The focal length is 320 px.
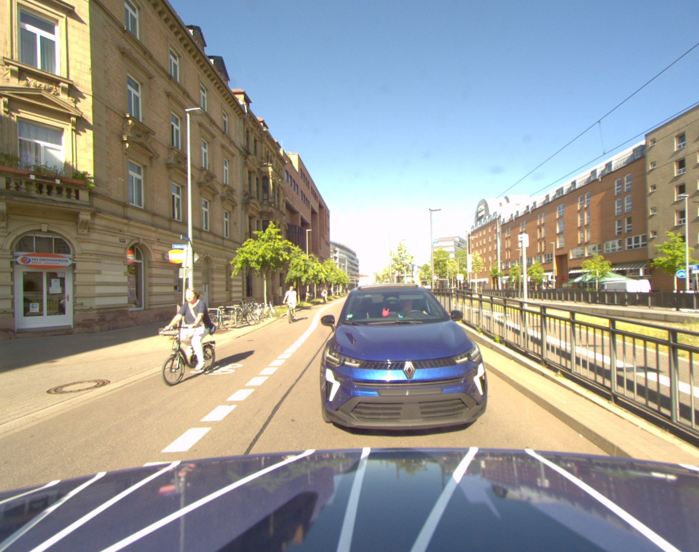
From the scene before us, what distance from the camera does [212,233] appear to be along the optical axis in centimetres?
2149

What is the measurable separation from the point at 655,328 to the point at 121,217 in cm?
2096

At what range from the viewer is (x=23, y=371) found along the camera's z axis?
7589 mm

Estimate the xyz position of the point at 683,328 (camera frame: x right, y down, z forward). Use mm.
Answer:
(11879, 1875, 10485)

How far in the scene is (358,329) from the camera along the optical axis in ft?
17.1

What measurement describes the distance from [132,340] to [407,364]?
11.8 metres

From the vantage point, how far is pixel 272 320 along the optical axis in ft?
61.4

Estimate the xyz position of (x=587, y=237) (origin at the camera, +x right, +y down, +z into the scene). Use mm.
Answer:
(37700, -5981, 48242)

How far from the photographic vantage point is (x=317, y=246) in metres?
64.0

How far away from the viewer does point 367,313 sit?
5.13m

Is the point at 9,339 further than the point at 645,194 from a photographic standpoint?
No

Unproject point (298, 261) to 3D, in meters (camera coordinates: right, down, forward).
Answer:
(-4.69, -1.30, 30.43)

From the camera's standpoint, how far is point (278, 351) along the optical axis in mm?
8976

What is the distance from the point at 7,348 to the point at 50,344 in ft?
2.98

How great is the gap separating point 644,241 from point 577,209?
38.0ft

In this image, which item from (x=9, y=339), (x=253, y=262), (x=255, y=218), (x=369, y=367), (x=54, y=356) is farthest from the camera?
(x=255, y=218)

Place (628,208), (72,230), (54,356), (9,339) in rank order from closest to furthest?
1. (54,356)
2. (9,339)
3. (72,230)
4. (628,208)

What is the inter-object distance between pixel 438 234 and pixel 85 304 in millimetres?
14204

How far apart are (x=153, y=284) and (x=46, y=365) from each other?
8.01m

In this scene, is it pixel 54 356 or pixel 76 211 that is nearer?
pixel 54 356

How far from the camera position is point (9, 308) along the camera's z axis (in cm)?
1100

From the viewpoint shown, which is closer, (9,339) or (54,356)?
(54,356)

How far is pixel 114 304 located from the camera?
43.9 ft
